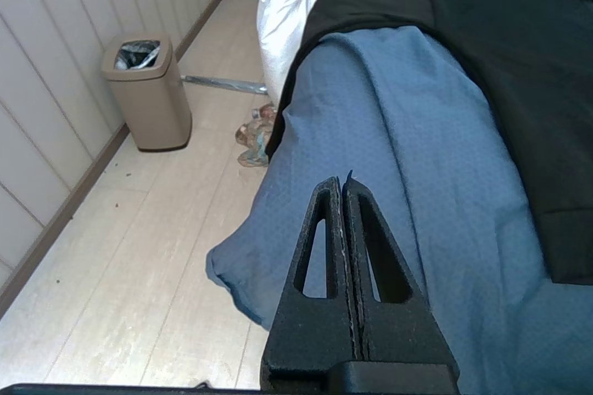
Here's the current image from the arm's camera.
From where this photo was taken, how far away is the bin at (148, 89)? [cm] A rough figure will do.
104 centimetres

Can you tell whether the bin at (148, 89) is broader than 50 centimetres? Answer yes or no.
no

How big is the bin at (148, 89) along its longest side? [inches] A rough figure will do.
15 inches

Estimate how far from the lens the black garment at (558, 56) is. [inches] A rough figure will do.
18 inches

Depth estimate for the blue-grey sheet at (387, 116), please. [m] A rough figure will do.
0.39 metres

